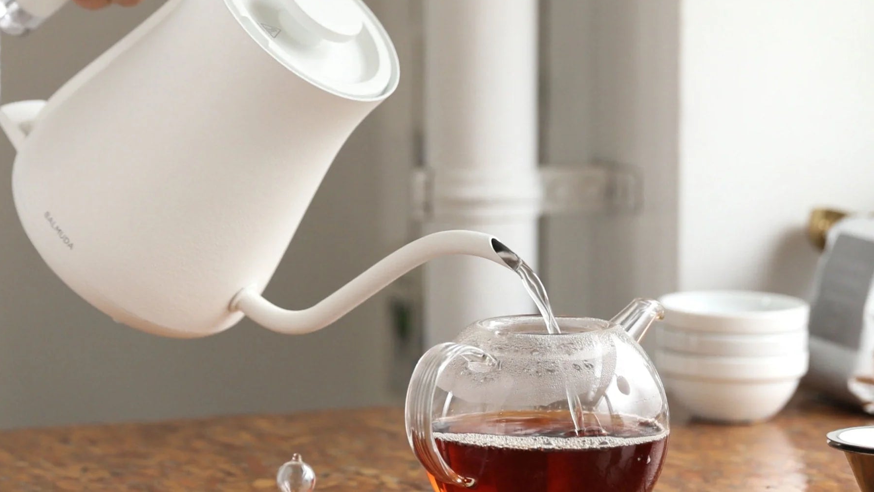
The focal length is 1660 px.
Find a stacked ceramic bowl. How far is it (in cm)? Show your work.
Position in the image: (733, 351)
Edge pixels: (655, 355), (807, 351)
Size in the image = √((807 - 655)² + (355 - 351)²) = 152 px
True size ≈ 9.6 cm
Distance = focal length · true size / size in the image = 1660 · 9.6 / 152 = 104.8 cm
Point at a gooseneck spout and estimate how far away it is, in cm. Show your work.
Position in the image: (372, 281)
Edge pixels: (252, 320), (495, 238)
Size in the image = √((495 - 252)² + (320 - 238)²) = 256 px
True size ≈ 11.5 cm
Distance = focal length · true size / size in the image = 1660 · 11.5 / 256 = 74.6 cm
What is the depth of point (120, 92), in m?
0.749
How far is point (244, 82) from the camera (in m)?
0.716
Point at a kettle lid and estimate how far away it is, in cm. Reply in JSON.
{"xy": [306, 18], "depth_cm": 73.7}
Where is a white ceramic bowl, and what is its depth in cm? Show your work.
Position in the image: (734, 310)
Edge pixels: (664, 308), (808, 314)
Size in the image = √((808 - 664)² + (314 - 308)²) = 144 px
True size ≈ 9.3 cm
Distance = focal length · true size / size in the image = 1660 · 9.3 / 144 = 107.2 cm
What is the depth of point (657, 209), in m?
1.196
